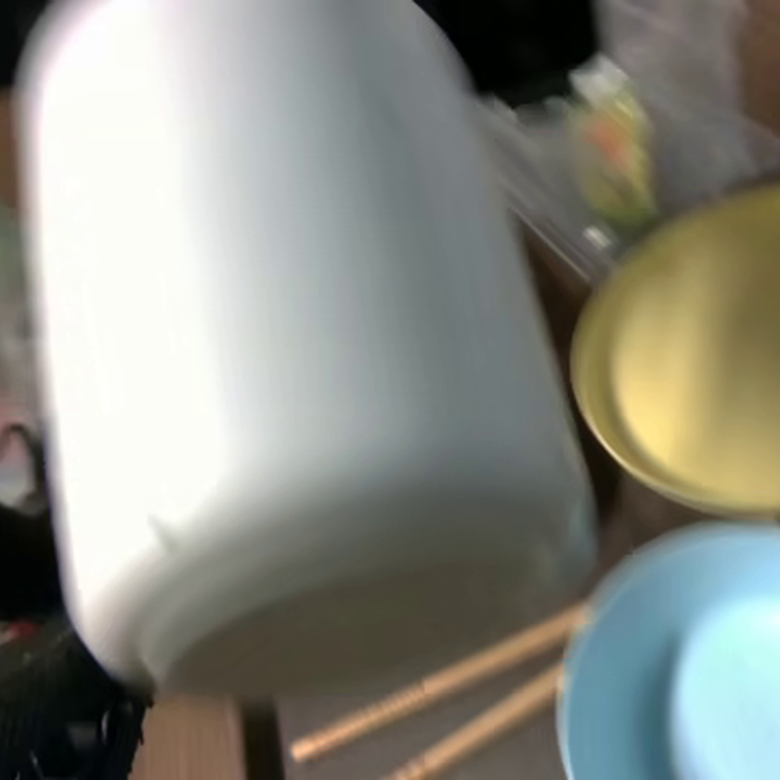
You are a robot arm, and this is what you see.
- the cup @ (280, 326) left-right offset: 0.9 inches left.
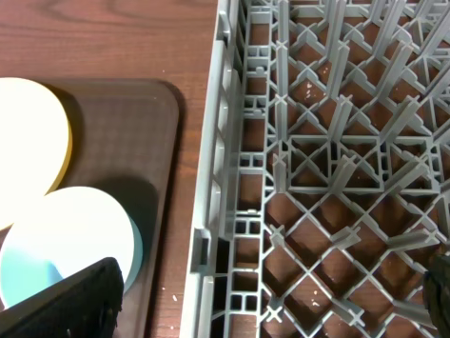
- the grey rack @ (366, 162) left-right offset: 3.7 inches right.
